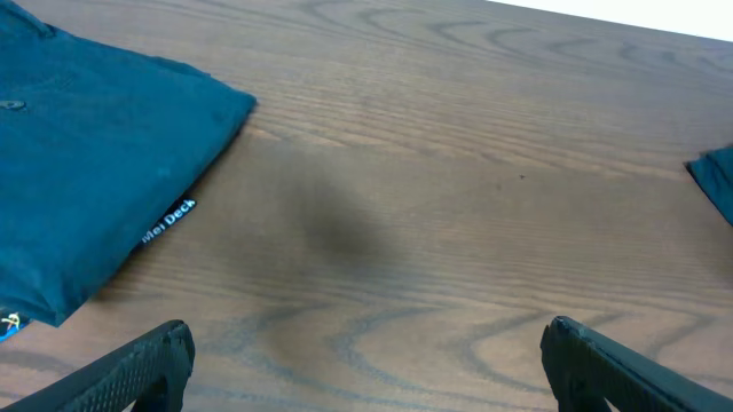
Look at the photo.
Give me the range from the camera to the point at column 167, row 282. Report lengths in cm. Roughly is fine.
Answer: Estimated at 32 centimetres.
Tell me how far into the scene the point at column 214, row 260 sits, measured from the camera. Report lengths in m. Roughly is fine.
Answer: I'd say 0.34 metres.
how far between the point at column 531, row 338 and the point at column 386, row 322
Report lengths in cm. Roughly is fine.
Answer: About 14 centimetres, straight-line.
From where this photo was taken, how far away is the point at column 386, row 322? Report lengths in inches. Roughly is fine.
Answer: Roughly 13 inches.
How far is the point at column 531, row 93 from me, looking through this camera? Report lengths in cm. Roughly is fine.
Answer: Approximately 53 centimetres.
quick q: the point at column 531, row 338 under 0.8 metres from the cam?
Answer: yes
